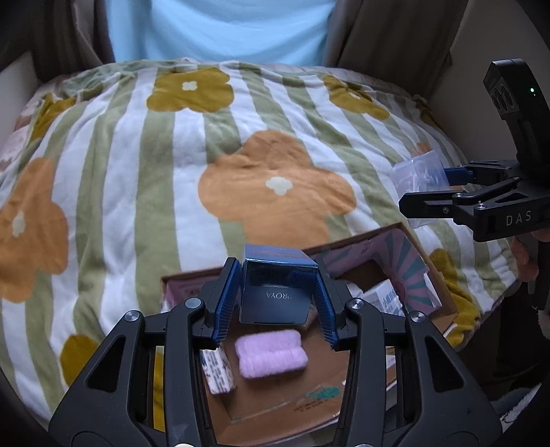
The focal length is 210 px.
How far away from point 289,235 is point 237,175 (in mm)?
155

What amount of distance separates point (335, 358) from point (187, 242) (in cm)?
28.3

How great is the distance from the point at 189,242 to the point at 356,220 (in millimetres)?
295

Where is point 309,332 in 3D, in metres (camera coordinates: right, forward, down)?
(0.049, 0.266, 0.163)

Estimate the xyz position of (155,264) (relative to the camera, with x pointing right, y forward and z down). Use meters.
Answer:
(-0.173, 0.265, 0.068)

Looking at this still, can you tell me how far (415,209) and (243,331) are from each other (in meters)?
0.25

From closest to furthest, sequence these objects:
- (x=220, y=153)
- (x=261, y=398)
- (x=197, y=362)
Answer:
(x=197, y=362), (x=261, y=398), (x=220, y=153)

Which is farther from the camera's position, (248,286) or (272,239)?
(272,239)

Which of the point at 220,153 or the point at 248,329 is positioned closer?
the point at 248,329

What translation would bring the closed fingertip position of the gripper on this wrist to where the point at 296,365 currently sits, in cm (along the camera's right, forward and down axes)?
(2.7, 8.1, 14.6)

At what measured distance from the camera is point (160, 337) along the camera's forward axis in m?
0.06

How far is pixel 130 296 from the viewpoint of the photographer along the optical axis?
22.9 cm

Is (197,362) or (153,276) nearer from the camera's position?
(197,362)

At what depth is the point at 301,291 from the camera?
10.4 cm

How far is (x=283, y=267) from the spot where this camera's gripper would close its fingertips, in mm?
31

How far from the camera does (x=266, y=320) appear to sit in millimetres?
104

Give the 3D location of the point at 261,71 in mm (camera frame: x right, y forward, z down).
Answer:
(-47, 597, -508)

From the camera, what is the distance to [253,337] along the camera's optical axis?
8.80 inches

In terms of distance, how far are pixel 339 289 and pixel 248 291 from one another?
0.05m

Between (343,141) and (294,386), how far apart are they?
531mm

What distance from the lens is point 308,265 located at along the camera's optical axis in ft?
0.34

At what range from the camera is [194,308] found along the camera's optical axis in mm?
70

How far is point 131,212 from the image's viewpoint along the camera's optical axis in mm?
295

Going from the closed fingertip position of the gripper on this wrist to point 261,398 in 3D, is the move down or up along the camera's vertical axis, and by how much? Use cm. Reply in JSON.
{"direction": "down", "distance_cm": 20.3}

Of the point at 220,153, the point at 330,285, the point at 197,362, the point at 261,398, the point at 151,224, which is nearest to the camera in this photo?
the point at 197,362

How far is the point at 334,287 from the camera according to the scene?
0.09m

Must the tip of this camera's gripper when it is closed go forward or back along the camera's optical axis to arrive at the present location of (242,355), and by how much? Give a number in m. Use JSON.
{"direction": "forward", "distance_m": 0.078}
